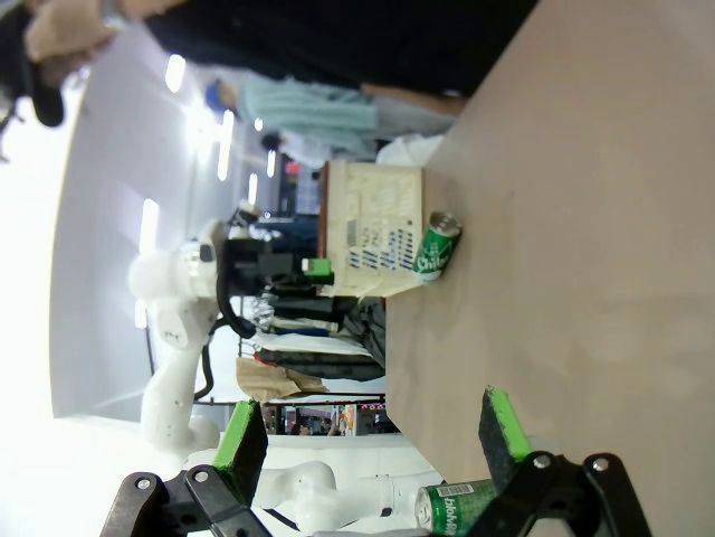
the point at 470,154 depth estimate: 0.58 metres.
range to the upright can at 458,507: 0.30 metres.
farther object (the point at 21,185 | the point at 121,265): The point at 121,265.
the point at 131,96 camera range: 2.65 metres.
